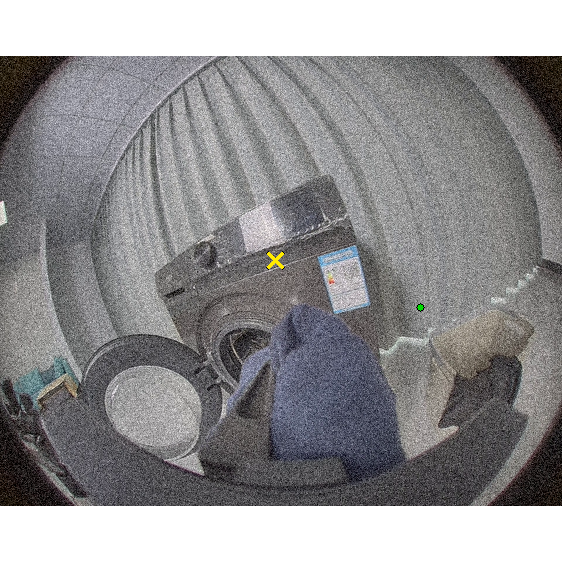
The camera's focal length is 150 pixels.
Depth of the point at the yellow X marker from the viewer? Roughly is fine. 28 cm
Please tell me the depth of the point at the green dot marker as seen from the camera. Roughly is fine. 66 cm
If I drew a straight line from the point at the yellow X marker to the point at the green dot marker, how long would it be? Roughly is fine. 90 cm
